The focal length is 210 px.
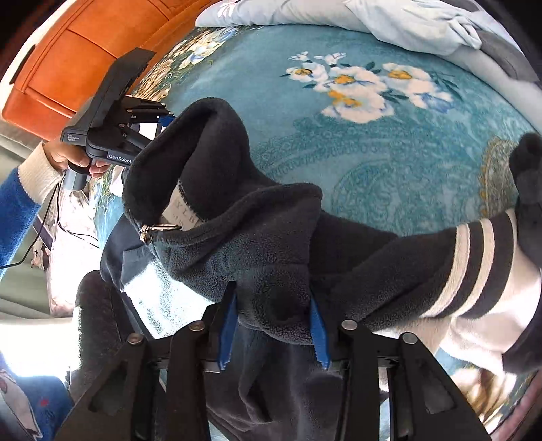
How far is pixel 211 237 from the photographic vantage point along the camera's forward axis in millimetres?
118

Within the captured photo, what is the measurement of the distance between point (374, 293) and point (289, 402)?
0.112 meters

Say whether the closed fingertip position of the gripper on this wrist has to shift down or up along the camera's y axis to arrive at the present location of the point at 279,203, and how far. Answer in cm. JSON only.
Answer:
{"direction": "up", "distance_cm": 5.5}

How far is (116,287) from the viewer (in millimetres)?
250

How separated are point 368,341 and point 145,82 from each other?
0.873 metres

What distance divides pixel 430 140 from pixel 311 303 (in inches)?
7.16

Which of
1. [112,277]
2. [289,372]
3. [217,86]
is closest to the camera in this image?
[289,372]

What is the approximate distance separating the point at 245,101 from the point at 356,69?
0.158m

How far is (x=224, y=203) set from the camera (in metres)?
0.163

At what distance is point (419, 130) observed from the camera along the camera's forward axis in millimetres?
144

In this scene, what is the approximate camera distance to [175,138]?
5.91 inches

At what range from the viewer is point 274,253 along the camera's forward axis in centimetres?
11.2

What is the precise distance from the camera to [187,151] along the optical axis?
155mm

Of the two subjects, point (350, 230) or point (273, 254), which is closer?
point (273, 254)

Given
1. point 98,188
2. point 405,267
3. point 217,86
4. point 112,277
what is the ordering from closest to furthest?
1. point 405,267
2. point 112,277
3. point 217,86
4. point 98,188

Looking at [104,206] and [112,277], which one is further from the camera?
[104,206]

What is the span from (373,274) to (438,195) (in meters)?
0.096

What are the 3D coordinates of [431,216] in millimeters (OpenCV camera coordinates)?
(129, -13, 130)

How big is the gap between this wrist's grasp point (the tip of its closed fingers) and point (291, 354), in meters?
0.056

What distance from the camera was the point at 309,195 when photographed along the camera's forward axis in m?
0.135

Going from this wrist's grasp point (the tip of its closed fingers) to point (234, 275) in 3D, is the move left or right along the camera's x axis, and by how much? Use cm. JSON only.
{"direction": "left", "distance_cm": 2.2}

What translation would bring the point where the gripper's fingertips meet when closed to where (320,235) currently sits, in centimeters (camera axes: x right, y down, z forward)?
(3.6, -3.4, 2.0)

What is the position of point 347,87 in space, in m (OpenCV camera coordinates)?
(0.090, -0.169, 0.187)

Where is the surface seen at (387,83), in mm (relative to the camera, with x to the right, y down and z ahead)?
(135, -173, 166)

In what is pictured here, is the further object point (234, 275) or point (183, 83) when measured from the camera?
point (183, 83)

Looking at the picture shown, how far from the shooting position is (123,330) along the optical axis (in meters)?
0.242

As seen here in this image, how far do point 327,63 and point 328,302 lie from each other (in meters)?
0.292
